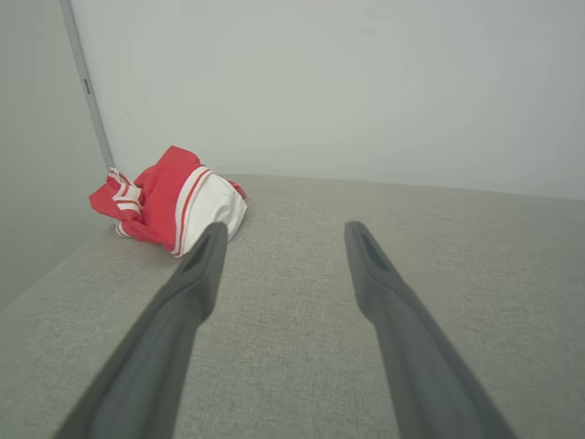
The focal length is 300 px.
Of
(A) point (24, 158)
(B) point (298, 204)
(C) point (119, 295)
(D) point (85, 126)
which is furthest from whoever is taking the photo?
(D) point (85, 126)

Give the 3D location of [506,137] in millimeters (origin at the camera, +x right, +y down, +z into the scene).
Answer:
(461, -177, 619)

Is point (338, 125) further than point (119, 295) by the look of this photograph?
Yes

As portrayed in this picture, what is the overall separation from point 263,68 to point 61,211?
617mm

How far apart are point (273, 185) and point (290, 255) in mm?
209

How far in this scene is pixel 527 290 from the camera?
275mm

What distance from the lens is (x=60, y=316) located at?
0.928ft

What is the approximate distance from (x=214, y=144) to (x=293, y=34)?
32.8 centimetres

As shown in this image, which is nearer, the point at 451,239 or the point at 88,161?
the point at 451,239

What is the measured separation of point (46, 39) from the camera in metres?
0.632

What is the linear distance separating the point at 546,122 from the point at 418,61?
0.297 metres

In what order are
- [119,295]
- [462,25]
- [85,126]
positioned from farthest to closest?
[85,126], [462,25], [119,295]

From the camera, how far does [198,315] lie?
3.19 inches

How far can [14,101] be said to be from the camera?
594mm

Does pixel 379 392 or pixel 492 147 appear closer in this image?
pixel 379 392

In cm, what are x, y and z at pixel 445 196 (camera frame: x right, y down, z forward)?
(23.5, -3.5, 45.4)

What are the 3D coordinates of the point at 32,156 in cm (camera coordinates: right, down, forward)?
(-58.4, -14.2, 65.1)

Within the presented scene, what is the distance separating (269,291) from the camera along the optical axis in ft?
0.943

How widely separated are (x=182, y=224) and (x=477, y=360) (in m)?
0.311

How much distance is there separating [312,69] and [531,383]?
63.8 cm

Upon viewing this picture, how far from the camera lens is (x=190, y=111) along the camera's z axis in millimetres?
748

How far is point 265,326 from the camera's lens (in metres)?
0.256

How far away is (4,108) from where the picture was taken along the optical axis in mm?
578
